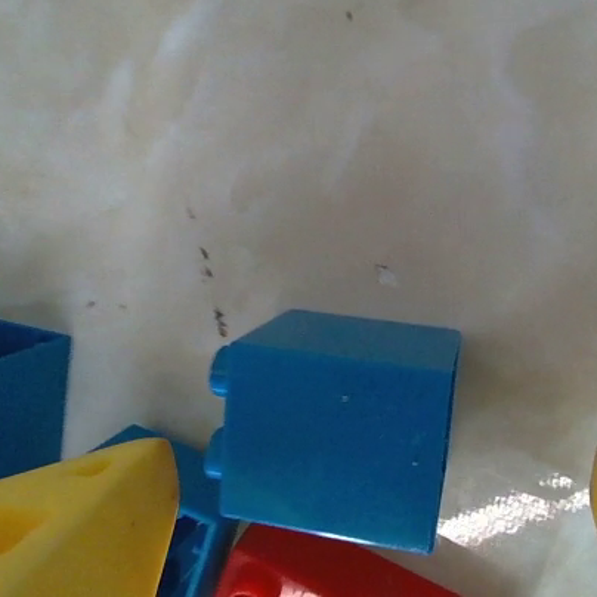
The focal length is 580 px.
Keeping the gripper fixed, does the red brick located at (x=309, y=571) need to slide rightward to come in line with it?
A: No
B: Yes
B
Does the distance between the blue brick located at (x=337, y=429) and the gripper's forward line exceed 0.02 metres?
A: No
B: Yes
A
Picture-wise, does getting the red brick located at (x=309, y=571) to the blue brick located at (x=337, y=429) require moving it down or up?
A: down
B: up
B
